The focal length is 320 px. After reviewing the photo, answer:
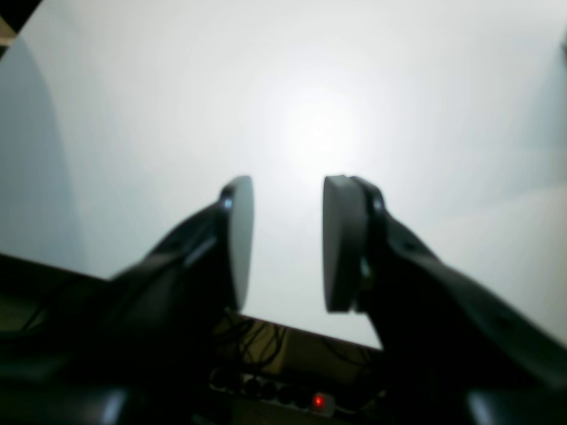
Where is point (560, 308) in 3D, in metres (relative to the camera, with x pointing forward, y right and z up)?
(0.177, 0.158, -0.055)

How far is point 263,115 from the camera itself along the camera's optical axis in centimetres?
25.0

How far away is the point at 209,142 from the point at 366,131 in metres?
0.117

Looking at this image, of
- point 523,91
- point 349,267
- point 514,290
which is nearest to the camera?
point 349,267

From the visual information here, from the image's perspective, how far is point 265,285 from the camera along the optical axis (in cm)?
20.1

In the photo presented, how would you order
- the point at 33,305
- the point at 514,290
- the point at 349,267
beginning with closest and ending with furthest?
the point at 349,267 → the point at 514,290 → the point at 33,305

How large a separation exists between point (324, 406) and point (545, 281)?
0.656 meters

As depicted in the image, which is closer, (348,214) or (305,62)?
(348,214)

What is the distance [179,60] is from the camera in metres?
0.282

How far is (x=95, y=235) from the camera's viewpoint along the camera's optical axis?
0.227 metres

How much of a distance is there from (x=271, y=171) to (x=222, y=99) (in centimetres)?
7.9

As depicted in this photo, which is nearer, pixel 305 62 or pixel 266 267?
pixel 266 267

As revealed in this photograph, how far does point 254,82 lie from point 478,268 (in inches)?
8.30

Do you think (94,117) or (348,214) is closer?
(348,214)

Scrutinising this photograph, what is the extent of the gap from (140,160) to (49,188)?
7.0 centimetres

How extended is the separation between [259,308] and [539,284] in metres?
0.166

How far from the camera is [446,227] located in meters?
0.201

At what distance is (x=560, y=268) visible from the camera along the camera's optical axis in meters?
0.185

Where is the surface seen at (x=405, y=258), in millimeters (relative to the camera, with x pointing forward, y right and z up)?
(78, 30, -11)

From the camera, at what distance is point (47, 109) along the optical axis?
10.88 inches

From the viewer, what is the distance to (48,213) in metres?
0.237

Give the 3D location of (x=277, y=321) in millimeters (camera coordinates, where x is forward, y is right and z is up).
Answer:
(193, -3, -65)

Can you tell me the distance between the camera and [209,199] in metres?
0.228
